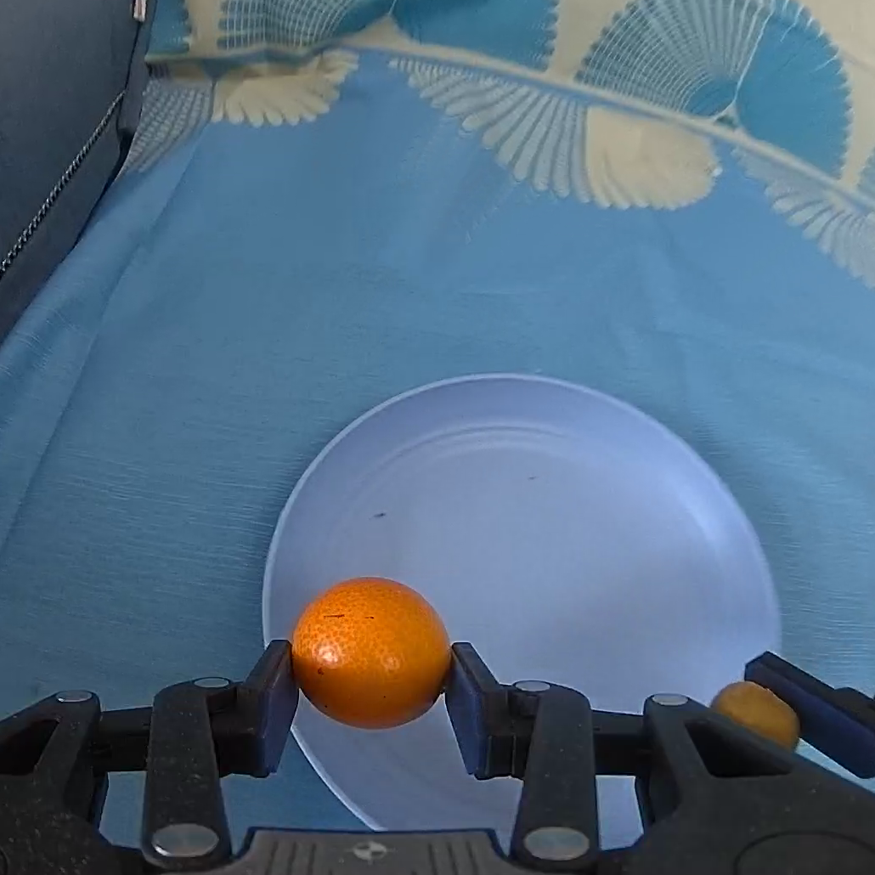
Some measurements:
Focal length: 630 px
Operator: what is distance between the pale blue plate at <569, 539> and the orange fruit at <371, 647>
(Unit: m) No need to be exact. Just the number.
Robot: 0.14
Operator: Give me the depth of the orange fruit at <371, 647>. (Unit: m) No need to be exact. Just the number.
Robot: 0.13
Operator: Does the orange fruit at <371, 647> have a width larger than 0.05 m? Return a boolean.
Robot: False
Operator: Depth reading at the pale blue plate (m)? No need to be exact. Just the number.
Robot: 0.25
